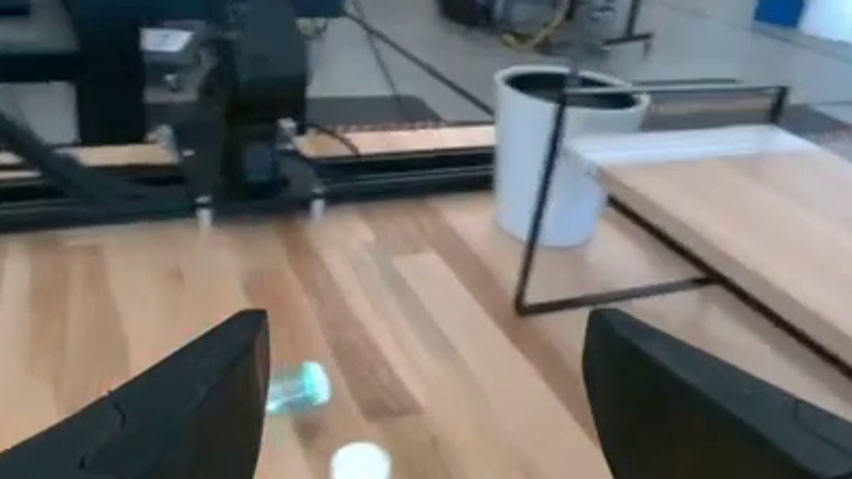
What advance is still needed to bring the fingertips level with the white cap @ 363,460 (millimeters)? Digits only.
169
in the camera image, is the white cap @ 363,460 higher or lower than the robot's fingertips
lower
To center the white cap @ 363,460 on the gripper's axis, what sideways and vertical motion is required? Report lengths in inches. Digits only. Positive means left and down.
0.5, 6.4
